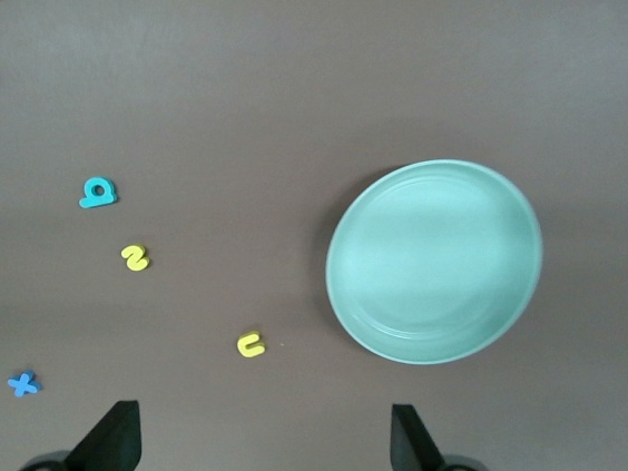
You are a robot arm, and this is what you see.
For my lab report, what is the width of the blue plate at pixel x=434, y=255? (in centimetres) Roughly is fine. 20
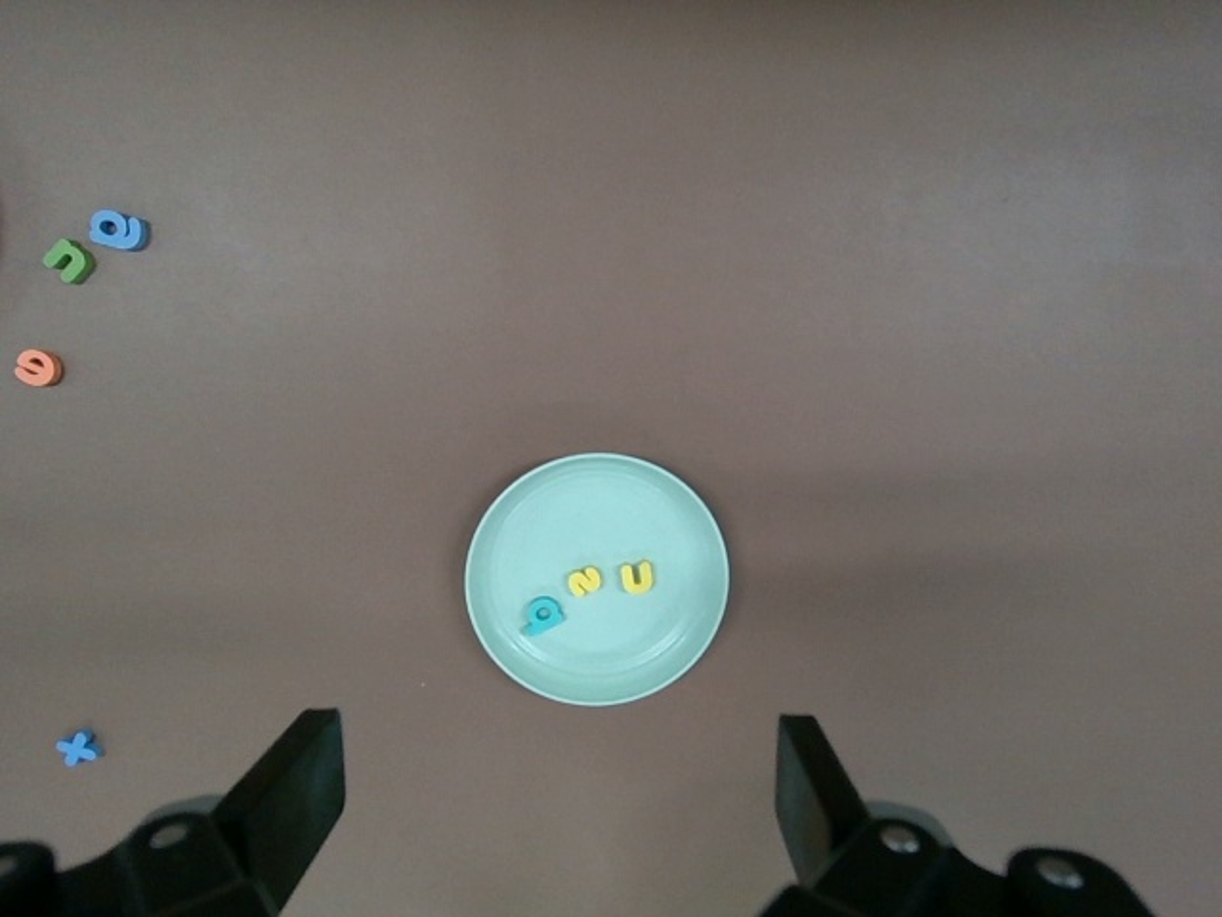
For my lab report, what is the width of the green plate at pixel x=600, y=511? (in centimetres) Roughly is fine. 20
